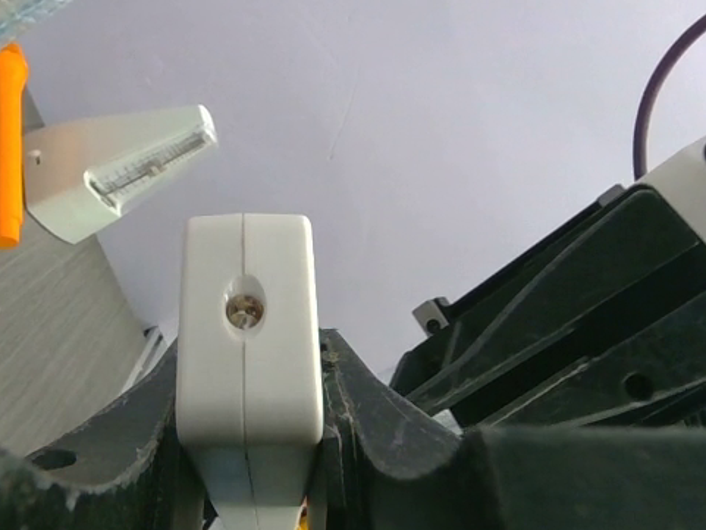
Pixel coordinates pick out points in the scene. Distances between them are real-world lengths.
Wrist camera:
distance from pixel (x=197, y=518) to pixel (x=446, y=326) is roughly 14 cm
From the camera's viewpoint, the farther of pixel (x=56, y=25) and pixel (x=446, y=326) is pixel (x=56, y=25).
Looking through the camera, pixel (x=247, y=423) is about 8 cm away.
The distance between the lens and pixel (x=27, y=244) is 58 cm.
